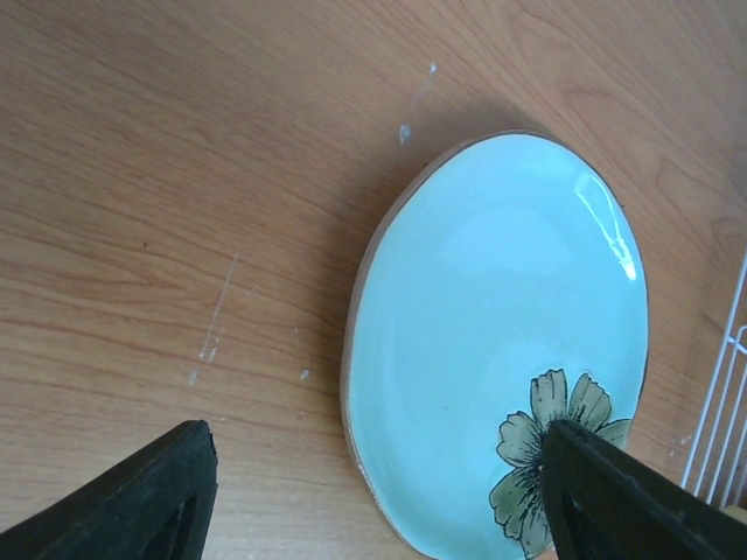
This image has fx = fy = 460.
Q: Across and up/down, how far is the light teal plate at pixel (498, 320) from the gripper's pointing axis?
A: The sideways and vertical offset from the gripper's axis to the light teal plate at pixel (498, 320) is 2.3in to the right and 1.5in down.
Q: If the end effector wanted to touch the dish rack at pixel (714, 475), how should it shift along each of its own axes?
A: Roughly 11.0in to the right, 9.0in down and 7.9in forward.
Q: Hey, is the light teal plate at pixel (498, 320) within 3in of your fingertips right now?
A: no
